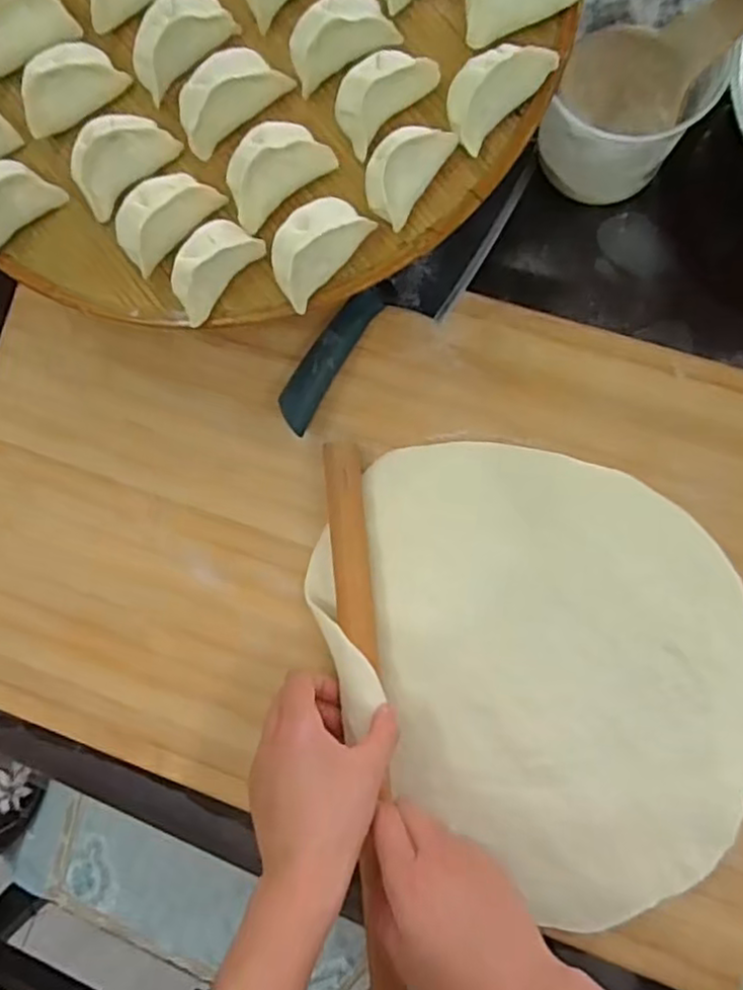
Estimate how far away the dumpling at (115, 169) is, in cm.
41.8
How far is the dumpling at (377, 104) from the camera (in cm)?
40.2
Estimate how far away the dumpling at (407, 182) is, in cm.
39.9
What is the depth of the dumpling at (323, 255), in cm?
40.0
